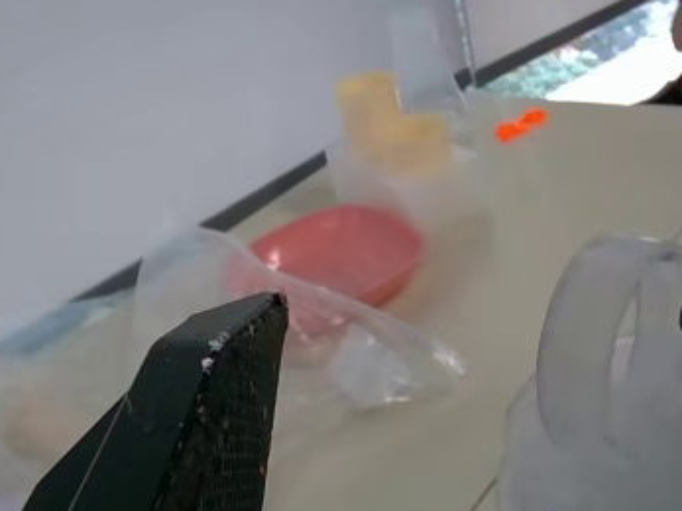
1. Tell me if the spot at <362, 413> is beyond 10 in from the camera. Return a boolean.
True
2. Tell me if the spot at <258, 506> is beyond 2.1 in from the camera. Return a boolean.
True
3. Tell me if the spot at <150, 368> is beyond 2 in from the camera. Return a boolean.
True
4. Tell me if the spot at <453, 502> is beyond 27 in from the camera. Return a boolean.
False
